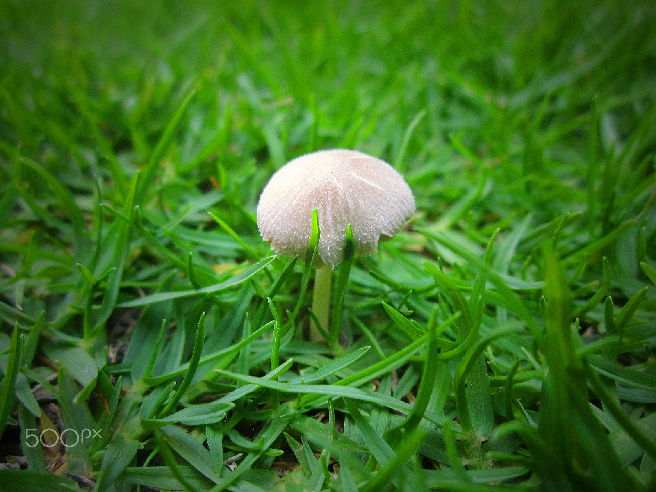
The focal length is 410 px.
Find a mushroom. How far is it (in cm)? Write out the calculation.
Pixel: (336, 209)
Edges: (273, 249), (396, 171)
Apparent size = √((396 - 273)² + (249 - 171)²) = 146 px
Actual size ≈ 2.8 cm
Distance from the camera = focal length · actual size / apparent size = 410 · 2.8 / 146 = 7.9 cm
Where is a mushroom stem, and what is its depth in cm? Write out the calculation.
Pixel: (321, 302)
Edges: (317, 341), (324, 266)
Apparent size = √((324 - 317)² + (341 - 266)²) = 75 px
Actual size ≈ 1.7 cm
Distance from the camera = focal length · actual size / apparent size = 410 · 1.7 / 75 = 9.3 cm
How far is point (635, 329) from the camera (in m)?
0.09
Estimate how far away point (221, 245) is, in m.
0.11
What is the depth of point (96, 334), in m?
0.09
